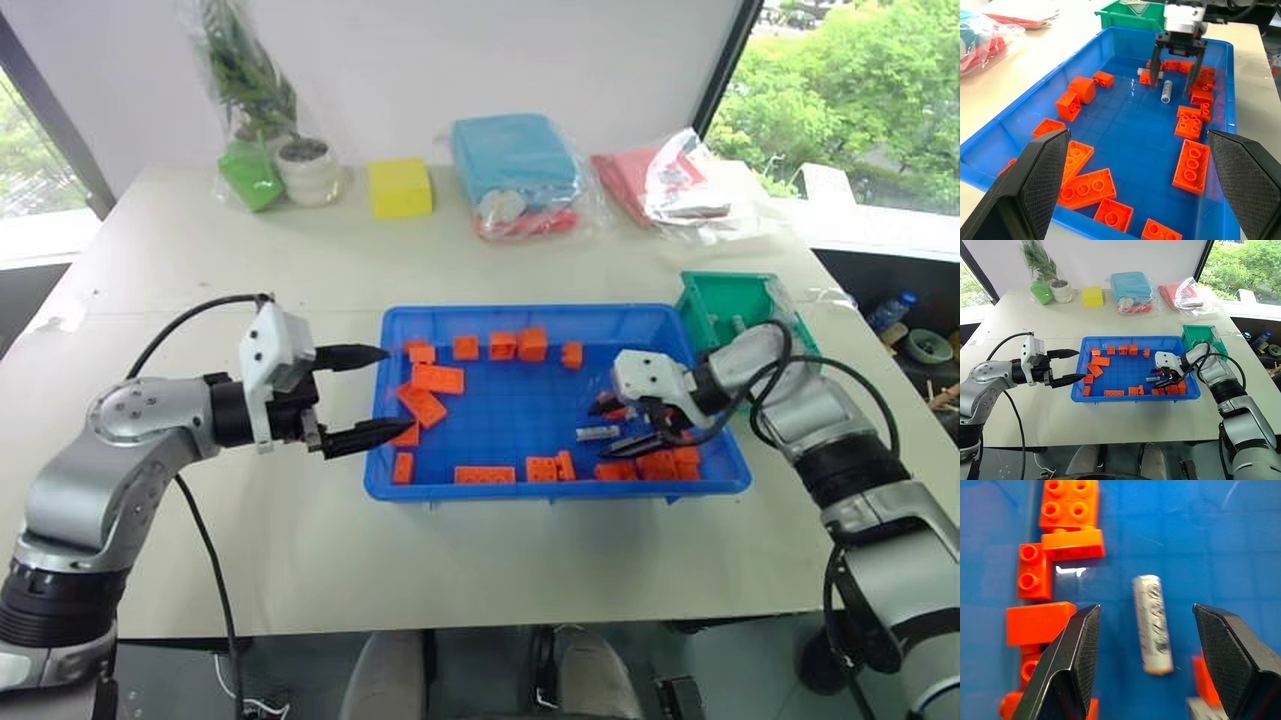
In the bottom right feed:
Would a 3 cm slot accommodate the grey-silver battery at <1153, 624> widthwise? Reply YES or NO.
YES
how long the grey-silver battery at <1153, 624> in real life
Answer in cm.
roughly 5.4 cm
